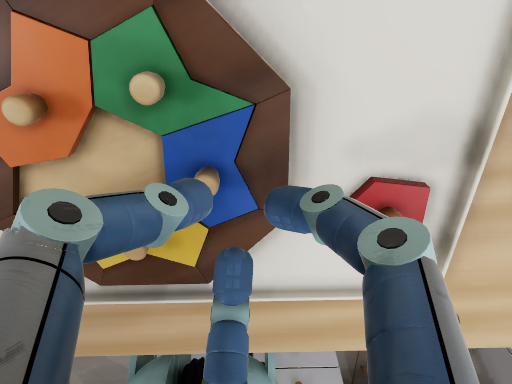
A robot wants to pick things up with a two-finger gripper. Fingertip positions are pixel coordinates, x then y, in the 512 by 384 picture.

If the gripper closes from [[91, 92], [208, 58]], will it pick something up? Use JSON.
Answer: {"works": true}

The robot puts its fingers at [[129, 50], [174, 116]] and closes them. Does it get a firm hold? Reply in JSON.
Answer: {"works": true}

